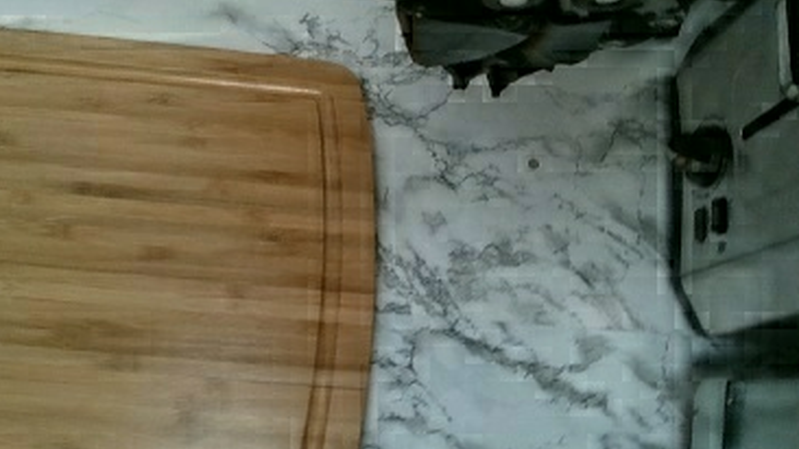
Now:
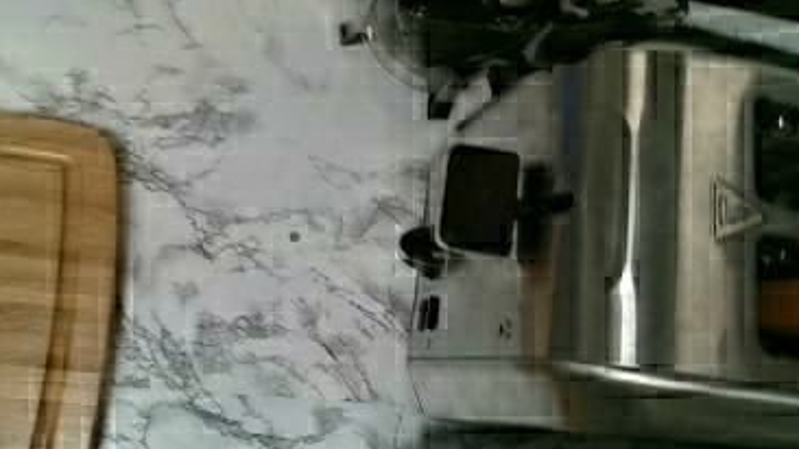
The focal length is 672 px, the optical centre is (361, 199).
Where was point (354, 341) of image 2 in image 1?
[609, 267]
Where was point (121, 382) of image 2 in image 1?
[383, 309]
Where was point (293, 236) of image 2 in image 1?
[532, 164]
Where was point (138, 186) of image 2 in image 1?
[378, 121]
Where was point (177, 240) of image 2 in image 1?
[421, 171]
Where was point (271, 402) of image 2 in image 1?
[531, 329]
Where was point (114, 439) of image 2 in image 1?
[383, 364]
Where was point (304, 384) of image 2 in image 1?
[562, 312]
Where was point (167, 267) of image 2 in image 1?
[413, 197]
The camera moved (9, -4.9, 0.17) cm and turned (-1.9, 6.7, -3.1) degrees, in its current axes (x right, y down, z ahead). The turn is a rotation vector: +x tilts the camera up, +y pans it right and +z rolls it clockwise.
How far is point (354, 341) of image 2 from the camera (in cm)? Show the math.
In image 1: (609, 267)
Lens distortion: small
Without the rotation = (609, 267) rotated by (1.9, -6.7, 3.1) degrees = (519, 253)
Shift in x = 519 - 354 = 165 px
Pixels from centre = 519 - 361 = 158 px
Depth = (focal length × move right - pixels from centre × move ahead) / shift = (672 × 9 - 158 × 0.17) / 165 = (6048 - 26.86) / 165 = 6021.14 / 165 = 36.5 cm
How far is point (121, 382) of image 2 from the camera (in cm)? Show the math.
In image 1: (383, 309)
Lens distortion: small
Without the rotation = (383, 309) rotated by (1.9, -6.7, 3.1) degrees = (299, 285)
Shift in x = 299 - 121 = 178 px
Pixels from centre = 299 - 361 = -62 px
Depth = (focal length × move right - pixels from centre × move ahead) / shift = (672 × 9 - (-62) × 0.17) / 178 = (6048 - (-10.54)) / 178 = 6058.54 / 178 = 34.0 cm
